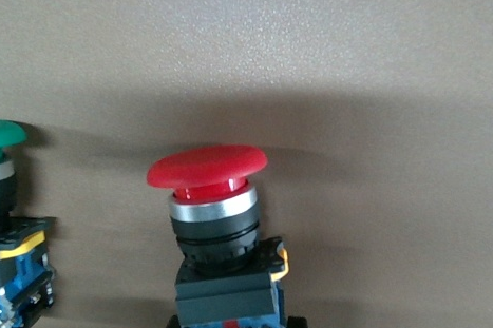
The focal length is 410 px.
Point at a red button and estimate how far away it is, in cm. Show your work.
Location: (209, 173)
Endpoints: (147, 179), (260, 169)
Span in pixels = sqrt((260 - 147)^2 + (179 - 169)^2) = 113 px
Actual span: about 3.5 cm
Depth = focal length * actual span / span in pixels = 410 * 3.5 / 113 = 12.7 cm
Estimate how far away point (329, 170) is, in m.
0.147
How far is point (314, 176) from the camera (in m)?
0.148
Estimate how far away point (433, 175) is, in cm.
14.6
